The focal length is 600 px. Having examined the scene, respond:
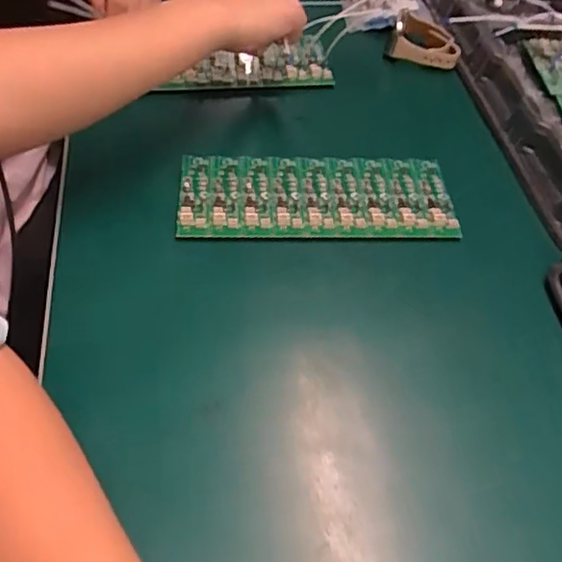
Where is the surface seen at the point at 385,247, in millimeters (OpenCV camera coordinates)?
(72, -23, 413)

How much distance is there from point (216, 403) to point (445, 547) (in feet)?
0.459

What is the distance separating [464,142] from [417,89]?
0.068m

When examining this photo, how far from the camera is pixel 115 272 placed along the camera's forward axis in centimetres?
42.3

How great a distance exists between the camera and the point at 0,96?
0.330 meters

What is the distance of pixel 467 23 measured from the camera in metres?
0.537

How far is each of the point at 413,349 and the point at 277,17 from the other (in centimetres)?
25.2

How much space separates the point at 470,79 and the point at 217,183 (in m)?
0.283

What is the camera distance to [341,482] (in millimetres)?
310

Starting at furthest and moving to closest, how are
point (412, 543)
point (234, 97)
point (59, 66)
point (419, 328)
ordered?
point (234, 97)
point (419, 328)
point (59, 66)
point (412, 543)

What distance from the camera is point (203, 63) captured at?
51.6cm

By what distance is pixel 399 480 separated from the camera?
1.034ft

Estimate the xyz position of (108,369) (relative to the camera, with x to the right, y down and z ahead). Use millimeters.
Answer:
(-112, 57, 391)

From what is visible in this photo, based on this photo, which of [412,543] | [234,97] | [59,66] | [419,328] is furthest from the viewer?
[234,97]

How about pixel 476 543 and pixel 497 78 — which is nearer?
pixel 476 543

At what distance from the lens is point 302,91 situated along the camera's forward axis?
527 millimetres

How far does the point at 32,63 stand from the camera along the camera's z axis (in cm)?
33.3

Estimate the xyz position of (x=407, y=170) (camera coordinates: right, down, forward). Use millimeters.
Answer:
(97, -84, 457)

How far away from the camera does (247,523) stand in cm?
29.5

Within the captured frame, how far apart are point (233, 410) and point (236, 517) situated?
6.0 centimetres

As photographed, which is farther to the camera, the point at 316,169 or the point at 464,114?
the point at 464,114

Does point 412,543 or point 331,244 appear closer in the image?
point 412,543

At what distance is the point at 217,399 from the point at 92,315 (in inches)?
5.10
